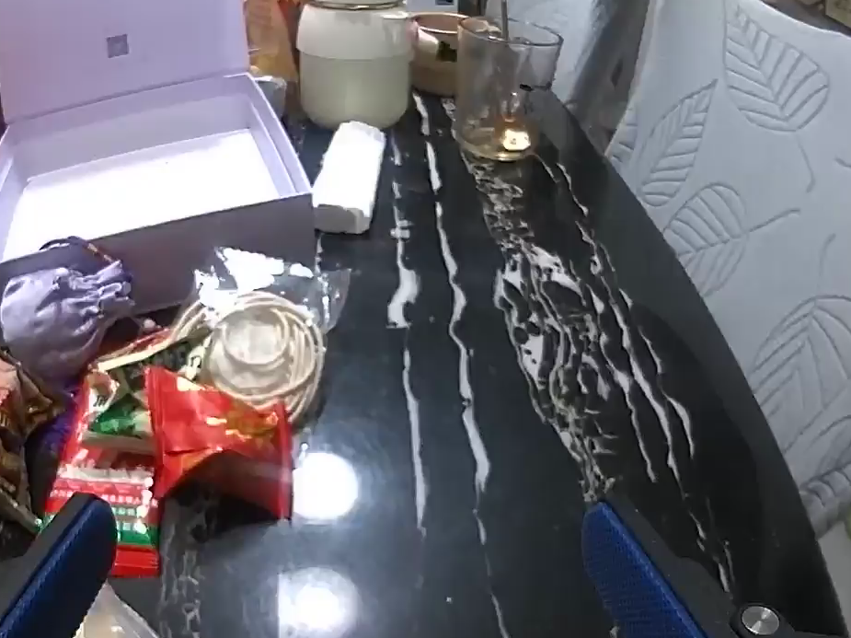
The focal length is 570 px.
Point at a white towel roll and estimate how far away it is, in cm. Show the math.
Pixel: (351, 176)
Opposite edges: (319, 173), (377, 183)
Size in pixels = sqrt((377 - 319)^2 + (183 - 173)^2) = 59 px
Physical size: about 4.1 cm
Depth = focal length * physical size / size in pixels = 570 * 4.1 / 59 = 39.6 cm
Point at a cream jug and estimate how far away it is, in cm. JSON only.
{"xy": [356, 52], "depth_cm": 41.3}
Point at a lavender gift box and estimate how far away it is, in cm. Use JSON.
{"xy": [212, 236], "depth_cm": 30.1}
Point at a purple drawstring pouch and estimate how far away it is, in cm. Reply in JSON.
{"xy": [63, 306], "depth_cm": 26.0}
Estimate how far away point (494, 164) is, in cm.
44.8
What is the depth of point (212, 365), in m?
0.256
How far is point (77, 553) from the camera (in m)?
0.090
